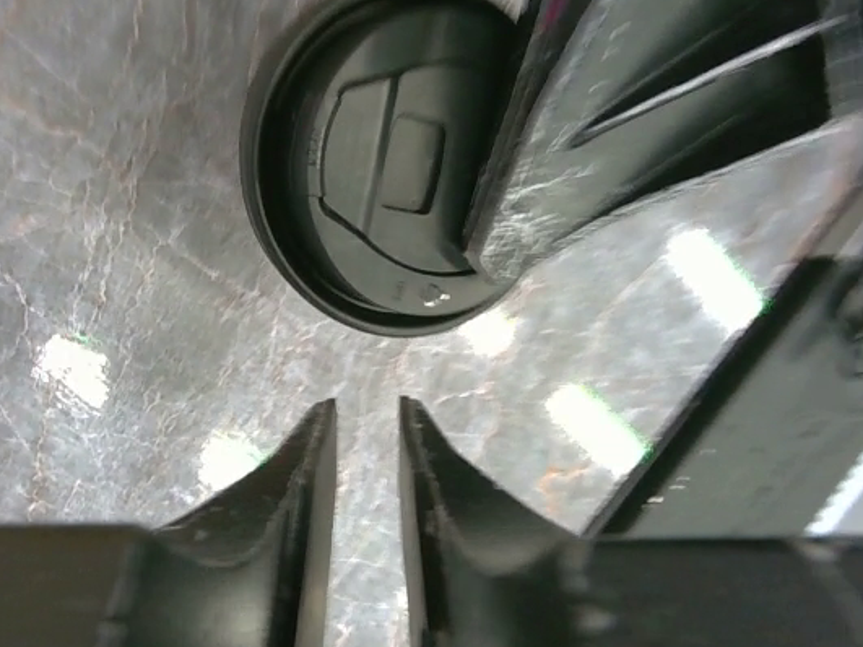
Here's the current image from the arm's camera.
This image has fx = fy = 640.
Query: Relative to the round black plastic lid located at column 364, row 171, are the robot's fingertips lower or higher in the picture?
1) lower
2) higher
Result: 1
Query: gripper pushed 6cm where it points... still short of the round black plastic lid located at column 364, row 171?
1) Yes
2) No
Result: 2
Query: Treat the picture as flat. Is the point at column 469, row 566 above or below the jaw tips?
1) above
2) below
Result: 2
